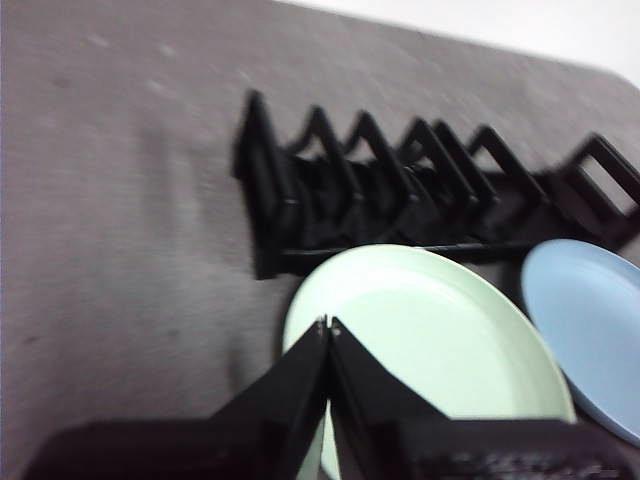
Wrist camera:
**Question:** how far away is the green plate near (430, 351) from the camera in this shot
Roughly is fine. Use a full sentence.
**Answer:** The camera depth at the green plate near (430, 351) is 34 centimetres.

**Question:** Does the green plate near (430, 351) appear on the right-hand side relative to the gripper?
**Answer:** Yes

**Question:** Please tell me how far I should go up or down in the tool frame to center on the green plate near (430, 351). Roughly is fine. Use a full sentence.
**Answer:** The up/down move of the end effector in its own frame that lines it up with the green plate near (430, 351) is 12 centimetres down.

